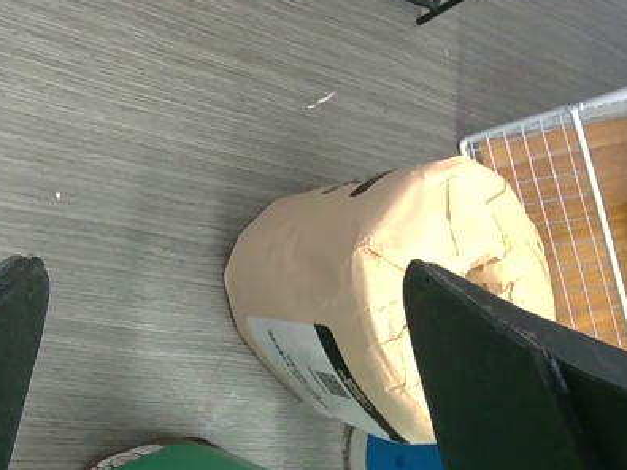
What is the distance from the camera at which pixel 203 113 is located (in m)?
0.31

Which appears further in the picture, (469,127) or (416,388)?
(469,127)

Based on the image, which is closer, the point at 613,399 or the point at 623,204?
the point at 613,399

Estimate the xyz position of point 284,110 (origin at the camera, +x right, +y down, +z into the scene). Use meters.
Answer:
(-0.016, -0.069, 0.341)

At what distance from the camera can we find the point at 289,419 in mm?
324

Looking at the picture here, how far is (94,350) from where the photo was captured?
0.891ft

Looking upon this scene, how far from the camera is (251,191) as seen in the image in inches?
12.79

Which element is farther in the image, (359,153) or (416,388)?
(359,153)

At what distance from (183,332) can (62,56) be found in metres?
0.14

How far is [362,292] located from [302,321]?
0.136 ft

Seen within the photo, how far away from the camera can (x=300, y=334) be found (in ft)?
0.85

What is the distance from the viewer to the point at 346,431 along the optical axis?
0.34m

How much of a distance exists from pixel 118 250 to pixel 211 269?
4.9cm

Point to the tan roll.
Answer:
(396,272)

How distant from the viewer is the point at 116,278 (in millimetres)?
280

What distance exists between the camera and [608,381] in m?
0.08

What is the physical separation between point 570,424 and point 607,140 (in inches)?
17.49

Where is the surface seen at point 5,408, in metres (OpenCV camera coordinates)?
(-0.060, 0.034, 0.116)
